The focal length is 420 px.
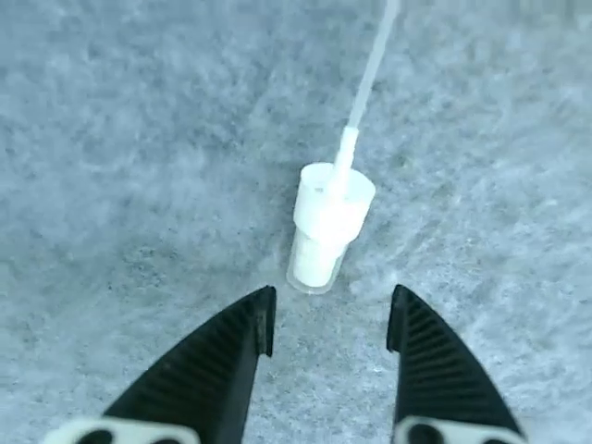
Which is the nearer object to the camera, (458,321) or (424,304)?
(424,304)

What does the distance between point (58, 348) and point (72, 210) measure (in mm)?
73

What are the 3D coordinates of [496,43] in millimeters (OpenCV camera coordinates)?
(55, -51, 120)

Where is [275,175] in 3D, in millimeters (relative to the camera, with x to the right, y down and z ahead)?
(-11, -16, 141)

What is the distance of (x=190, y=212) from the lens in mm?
149

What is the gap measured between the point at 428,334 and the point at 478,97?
7.3 cm

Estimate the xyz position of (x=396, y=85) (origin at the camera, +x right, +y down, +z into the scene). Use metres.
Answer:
(0.027, -0.041, 0.126)

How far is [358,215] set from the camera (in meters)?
0.128

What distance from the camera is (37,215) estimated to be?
15.2cm

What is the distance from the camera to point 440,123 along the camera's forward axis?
131 mm

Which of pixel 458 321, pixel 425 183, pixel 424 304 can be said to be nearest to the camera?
pixel 424 304

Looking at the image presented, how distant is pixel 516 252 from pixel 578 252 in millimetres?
22

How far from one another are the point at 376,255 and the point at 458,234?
3.0cm

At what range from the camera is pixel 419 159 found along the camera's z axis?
137 mm

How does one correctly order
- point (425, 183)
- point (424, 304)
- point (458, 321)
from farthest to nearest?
point (458, 321) > point (425, 183) > point (424, 304)

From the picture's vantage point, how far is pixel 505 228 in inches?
5.80

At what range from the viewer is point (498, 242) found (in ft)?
0.494

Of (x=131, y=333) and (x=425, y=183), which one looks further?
(x=131, y=333)

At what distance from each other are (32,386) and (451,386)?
198 millimetres

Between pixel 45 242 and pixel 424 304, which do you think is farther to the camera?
pixel 45 242

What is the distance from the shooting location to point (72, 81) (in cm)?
12.9

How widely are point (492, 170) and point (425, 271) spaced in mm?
44

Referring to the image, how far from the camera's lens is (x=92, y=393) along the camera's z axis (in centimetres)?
19.8
